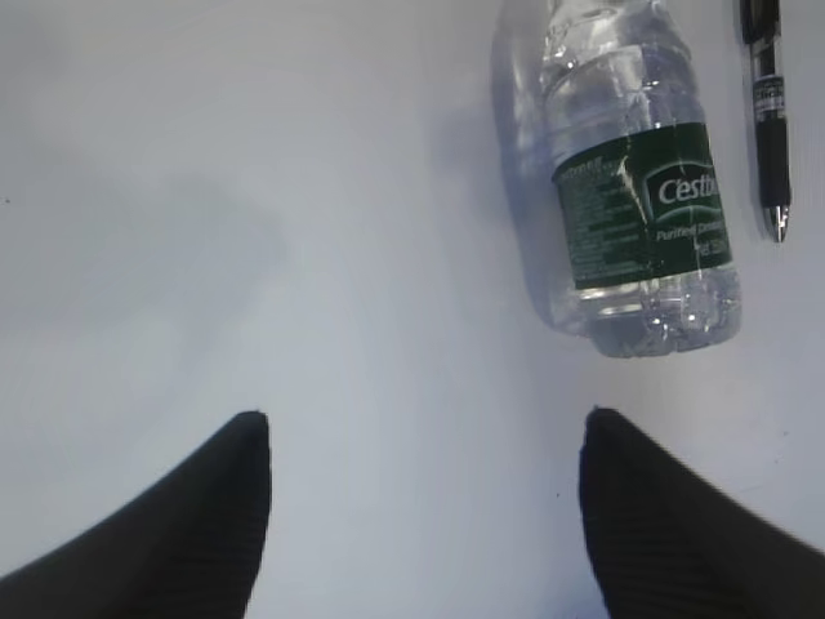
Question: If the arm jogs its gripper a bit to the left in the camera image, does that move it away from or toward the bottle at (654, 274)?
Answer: away from

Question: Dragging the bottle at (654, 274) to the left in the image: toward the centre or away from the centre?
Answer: toward the centre

